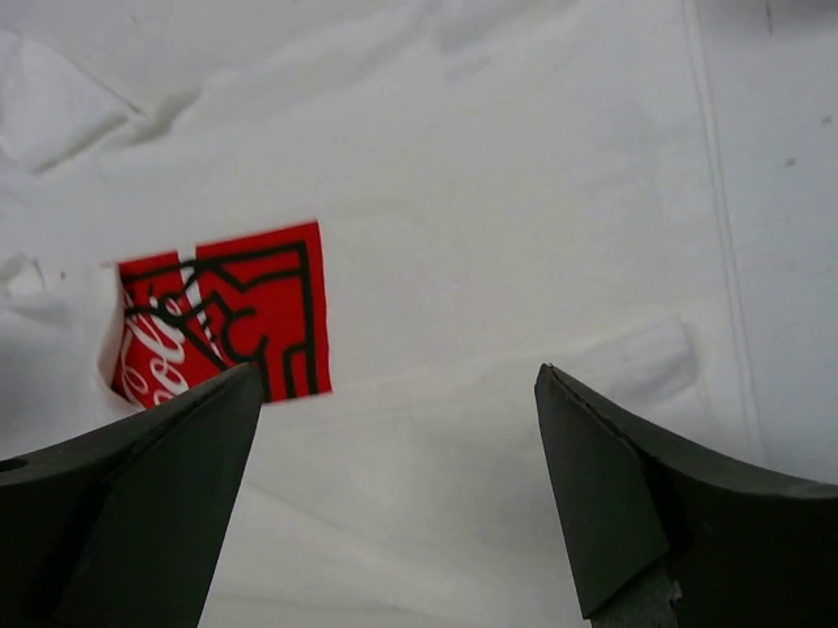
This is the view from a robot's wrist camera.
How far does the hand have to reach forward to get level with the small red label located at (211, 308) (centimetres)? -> 15.2 cm
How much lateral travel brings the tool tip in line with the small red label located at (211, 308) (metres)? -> left by 0.141 m
